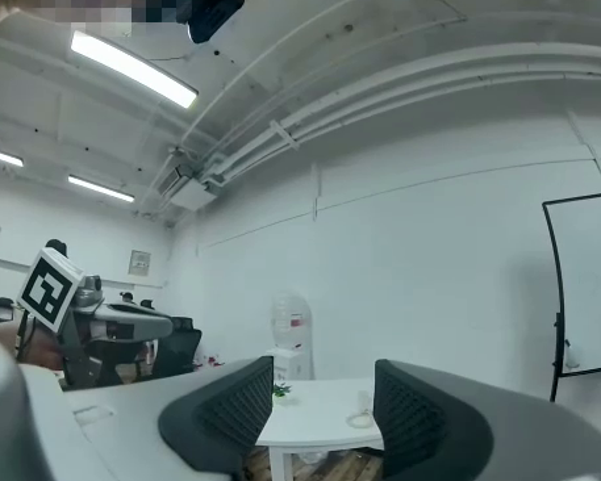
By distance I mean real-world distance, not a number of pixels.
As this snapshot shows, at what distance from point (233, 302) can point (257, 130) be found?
232.7cm

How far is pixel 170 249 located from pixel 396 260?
5223 mm

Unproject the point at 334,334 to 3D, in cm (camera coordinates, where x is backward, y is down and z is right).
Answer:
(-146.1, 75.1, 26.3)

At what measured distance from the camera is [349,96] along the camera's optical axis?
132.6cm

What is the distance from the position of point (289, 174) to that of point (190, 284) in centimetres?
267.1

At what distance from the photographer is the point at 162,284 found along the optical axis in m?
4.38

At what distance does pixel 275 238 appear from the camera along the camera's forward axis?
86.66 inches

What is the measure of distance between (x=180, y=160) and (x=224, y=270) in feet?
5.86

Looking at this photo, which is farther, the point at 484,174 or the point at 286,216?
the point at 286,216

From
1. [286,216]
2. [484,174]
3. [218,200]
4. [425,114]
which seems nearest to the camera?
[484,174]

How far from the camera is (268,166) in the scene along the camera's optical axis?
271.7 centimetres

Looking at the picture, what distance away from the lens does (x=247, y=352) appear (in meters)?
2.04

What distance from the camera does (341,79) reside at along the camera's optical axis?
1901 millimetres

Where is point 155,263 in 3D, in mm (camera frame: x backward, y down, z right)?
(-4334, 479, -3516)

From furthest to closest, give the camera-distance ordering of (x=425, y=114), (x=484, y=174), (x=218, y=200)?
(x=218, y=200)
(x=425, y=114)
(x=484, y=174)

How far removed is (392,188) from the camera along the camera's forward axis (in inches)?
58.63

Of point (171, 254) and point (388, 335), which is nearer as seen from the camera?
point (388, 335)

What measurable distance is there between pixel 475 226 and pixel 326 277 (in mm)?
1195

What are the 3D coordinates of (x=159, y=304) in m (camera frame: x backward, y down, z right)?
(-4.210, 1.444, -3.437)

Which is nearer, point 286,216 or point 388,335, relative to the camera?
point 388,335

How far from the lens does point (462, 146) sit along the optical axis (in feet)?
3.98

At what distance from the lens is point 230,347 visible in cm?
226.1

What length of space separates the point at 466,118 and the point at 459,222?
99.0 centimetres
